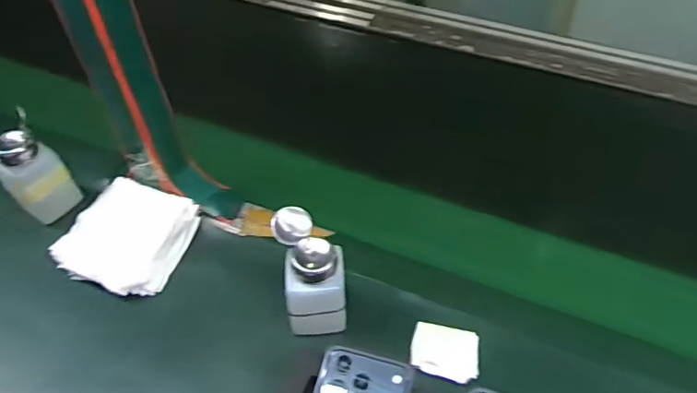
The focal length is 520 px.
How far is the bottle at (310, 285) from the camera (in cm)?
47.1
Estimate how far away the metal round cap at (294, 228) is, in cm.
45.0
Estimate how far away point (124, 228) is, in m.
0.533
